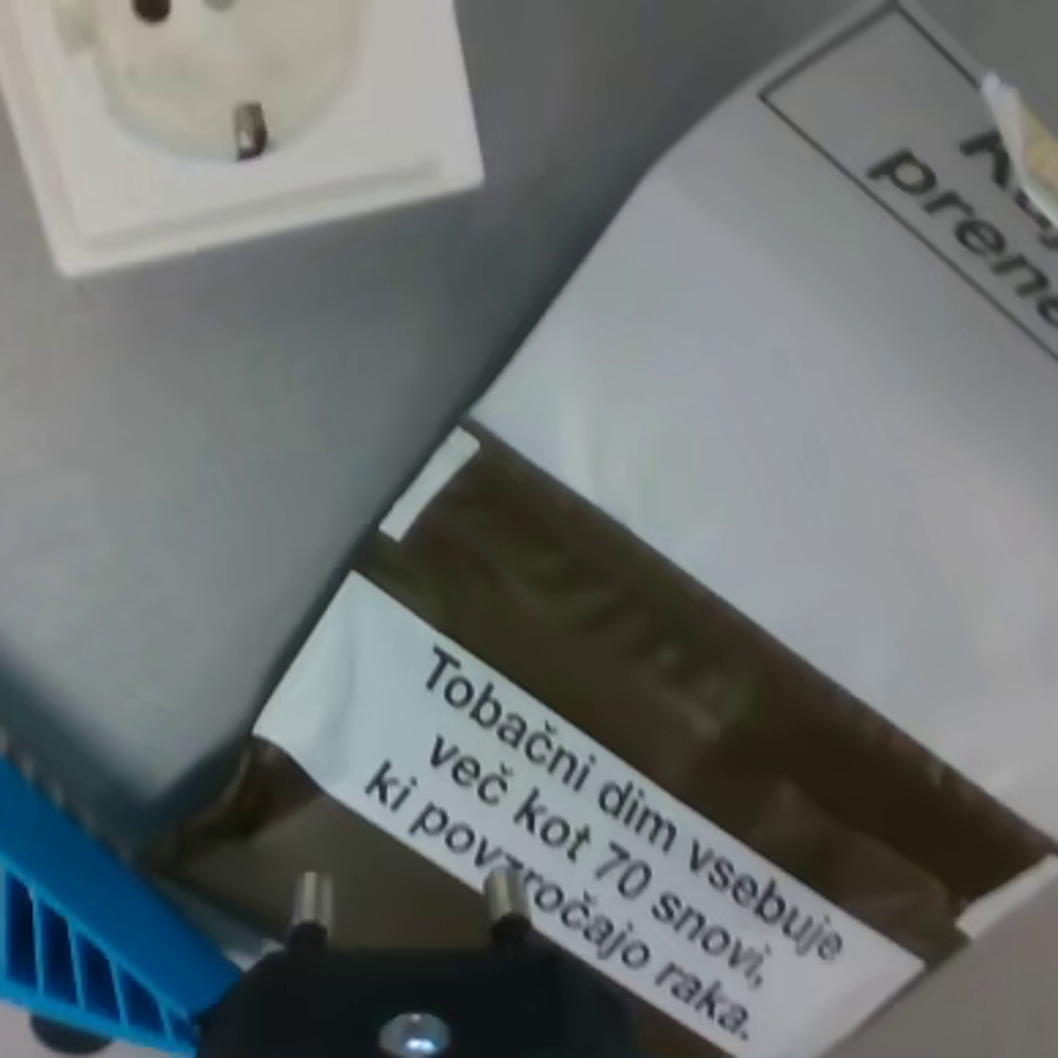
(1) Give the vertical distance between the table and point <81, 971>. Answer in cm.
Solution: around 3 centimetres
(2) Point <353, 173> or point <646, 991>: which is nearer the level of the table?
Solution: point <646, 991>
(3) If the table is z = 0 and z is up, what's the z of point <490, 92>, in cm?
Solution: around 0 centimetres
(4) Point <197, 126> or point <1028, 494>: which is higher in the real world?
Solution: point <197, 126>
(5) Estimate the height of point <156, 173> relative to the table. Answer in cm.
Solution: around 5 centimetres
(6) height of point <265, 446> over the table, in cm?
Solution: around 0 centimetres
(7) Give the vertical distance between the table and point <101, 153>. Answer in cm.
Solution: around 5 centimetres
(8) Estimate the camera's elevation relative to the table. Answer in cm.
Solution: around 28 centimetres
